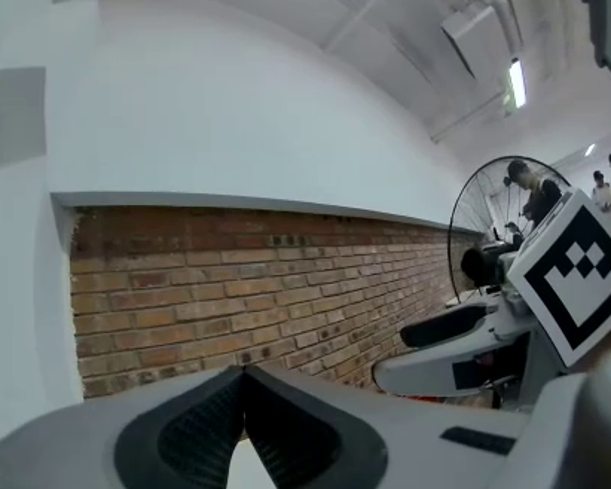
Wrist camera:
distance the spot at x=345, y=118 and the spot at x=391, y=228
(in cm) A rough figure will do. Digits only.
79

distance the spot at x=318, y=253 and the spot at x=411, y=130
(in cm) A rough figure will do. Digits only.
232

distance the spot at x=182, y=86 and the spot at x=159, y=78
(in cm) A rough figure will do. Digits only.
9

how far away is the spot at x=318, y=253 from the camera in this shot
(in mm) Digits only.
1052

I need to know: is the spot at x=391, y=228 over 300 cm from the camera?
Nope

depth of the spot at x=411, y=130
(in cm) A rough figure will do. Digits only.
250

